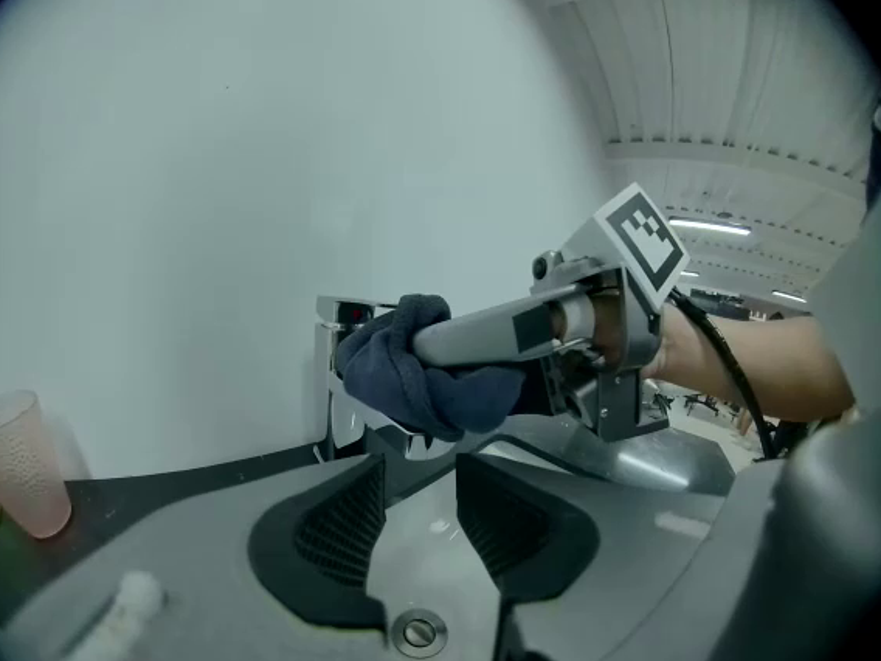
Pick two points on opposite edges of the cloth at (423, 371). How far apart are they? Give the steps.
Physical size: about 9.1 cm
Edges: (368, 322), (491, 431)
Apparent size = sqrt((491 - 368)^2 + (431 - 322)^2) = 164 px
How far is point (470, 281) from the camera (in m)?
0.41
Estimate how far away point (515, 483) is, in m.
0.07
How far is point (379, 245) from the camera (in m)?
0.28
